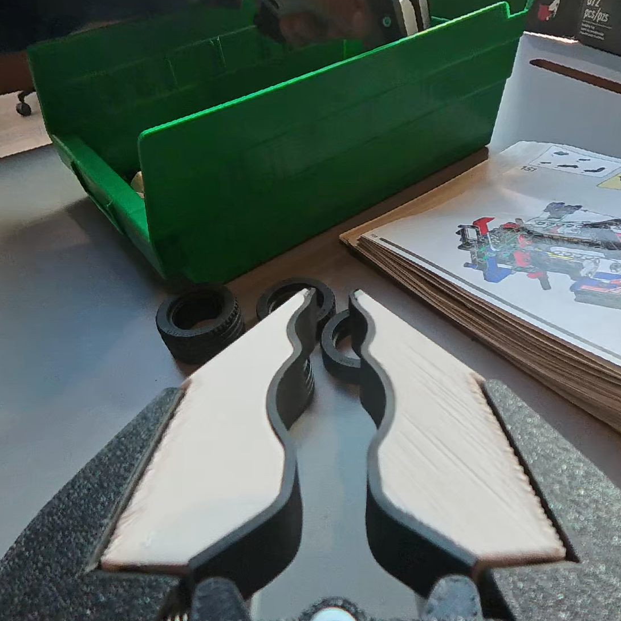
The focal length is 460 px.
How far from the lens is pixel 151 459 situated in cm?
7.8

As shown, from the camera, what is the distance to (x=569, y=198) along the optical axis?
0.28 m

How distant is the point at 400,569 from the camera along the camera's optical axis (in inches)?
2.78

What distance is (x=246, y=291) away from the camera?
28.5cm

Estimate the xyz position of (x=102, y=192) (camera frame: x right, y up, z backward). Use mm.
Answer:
(-126, 71, -297)

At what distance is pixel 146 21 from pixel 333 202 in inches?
8.28

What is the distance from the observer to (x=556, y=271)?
22.1cm

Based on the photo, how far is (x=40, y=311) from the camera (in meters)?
0.30

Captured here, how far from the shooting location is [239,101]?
22.2 centimetres

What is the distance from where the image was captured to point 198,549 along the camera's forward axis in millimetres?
63

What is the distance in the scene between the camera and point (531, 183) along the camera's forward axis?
310 millimetres

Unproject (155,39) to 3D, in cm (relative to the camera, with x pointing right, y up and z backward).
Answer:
(-11.7, 20.5, -37.6)

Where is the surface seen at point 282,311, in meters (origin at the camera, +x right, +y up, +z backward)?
(-0.007, -0.001, -0.123)
